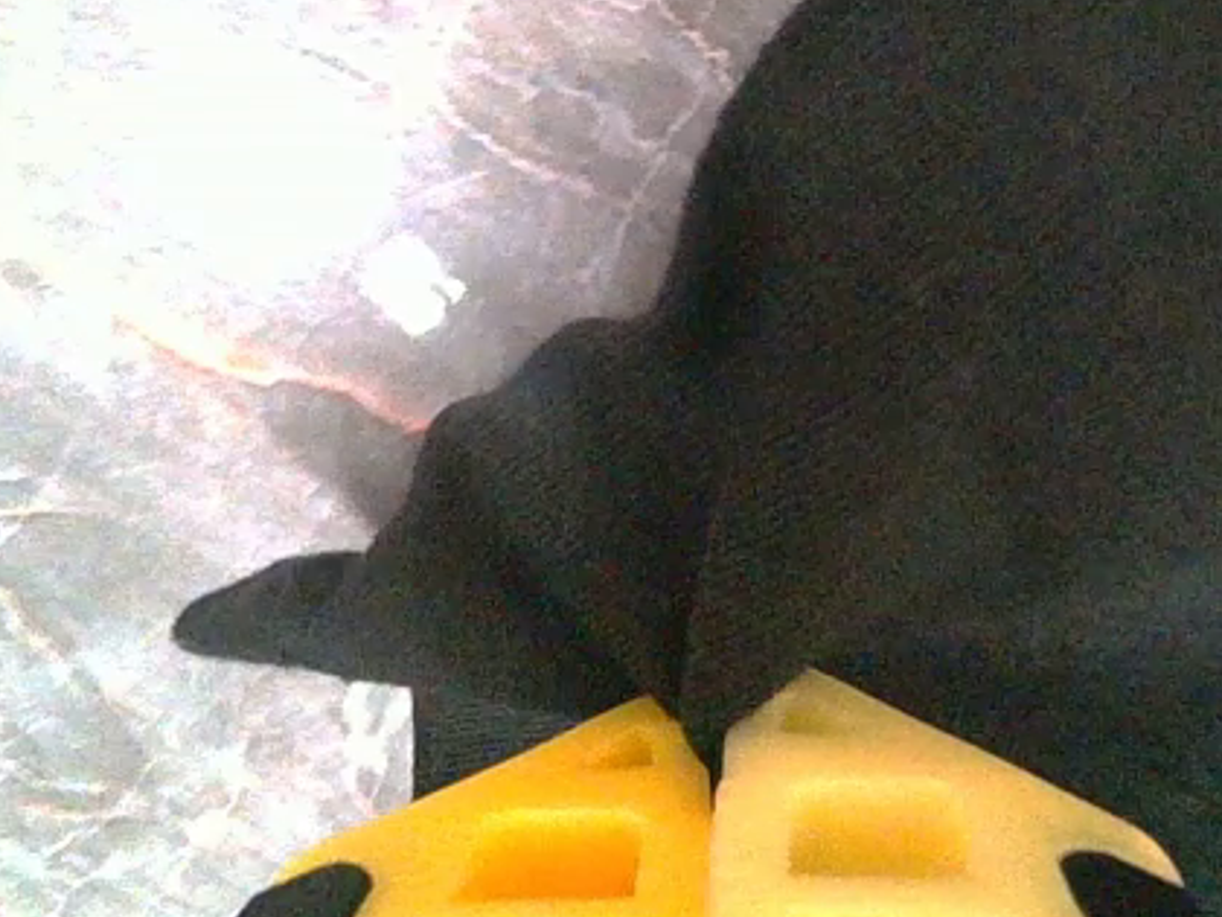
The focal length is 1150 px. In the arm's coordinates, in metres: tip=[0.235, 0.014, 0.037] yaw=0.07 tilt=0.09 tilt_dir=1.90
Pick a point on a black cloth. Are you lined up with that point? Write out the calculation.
Black cloth: pixel (1133, 374)
Where the gripper would land: (724, 528)
Gap right in the picture ≈ 0.040 m
Gap up in the picture ≈ 0.020 m
Picture right, in the arm's axes = (cos(yaw), sin(yaw)) = (cos(0.07), sin(0.07)) = (0.998, 0.070)
Picture up, in the arm's axes = (-sin(yaw), cos(yaw)) = (-0.070, 0.998)
Move = gap right * picture right + gap up * picture up = 0.040 * (0.998, 0.070) + 0.020 * (-0.070, 0.998) = (0.039, 0.023) m
Goal = tip + move = (0.235, 0.014) + (0.039, 0.023) = (0.274, 0.037) m
Distance to move = sqrt(0.039^2 + 0.023^2) = 0.045 m
Lined up (within 0.02 m)? 0.045 >= 0.02, so no
